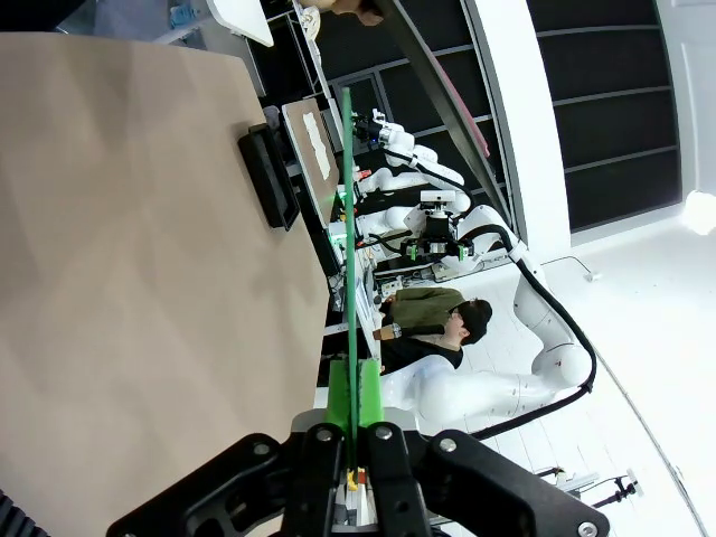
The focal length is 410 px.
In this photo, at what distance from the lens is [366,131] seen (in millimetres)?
1929

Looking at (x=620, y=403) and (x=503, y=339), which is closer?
(x=620, y=403)

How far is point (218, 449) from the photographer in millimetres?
347

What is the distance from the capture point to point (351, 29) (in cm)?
391.1

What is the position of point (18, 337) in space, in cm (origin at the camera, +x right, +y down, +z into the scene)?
(-19.3, 3.6, 17.1)

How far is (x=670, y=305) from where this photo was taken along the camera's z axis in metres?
3.212

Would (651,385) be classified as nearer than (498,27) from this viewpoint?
Yes

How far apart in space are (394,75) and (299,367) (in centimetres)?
431.5

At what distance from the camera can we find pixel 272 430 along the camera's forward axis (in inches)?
18.56

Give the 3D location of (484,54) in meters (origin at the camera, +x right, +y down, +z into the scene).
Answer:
(1.399, -2.407, 3.827)

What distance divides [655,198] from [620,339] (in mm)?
2800

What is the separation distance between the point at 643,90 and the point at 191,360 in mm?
5782

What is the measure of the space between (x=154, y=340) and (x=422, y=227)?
69.6 centimetres

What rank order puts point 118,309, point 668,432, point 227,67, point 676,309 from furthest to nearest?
point 676,309 → point 668,432 → point 227,67 → point 118,309

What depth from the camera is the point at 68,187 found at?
9.38 inches

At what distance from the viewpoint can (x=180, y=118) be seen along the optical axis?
440 millimetres

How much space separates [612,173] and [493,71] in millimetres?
2146

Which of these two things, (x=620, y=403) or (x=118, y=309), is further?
(x=620, y=403)

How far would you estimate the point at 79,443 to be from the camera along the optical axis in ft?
0.633

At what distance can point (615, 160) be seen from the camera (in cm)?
436.4

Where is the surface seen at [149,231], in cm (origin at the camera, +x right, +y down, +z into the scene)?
(-19.0, -4.0, 33.6)

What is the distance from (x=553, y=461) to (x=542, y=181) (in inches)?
124.83

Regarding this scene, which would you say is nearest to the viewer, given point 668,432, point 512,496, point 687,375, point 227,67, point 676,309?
point 512,496
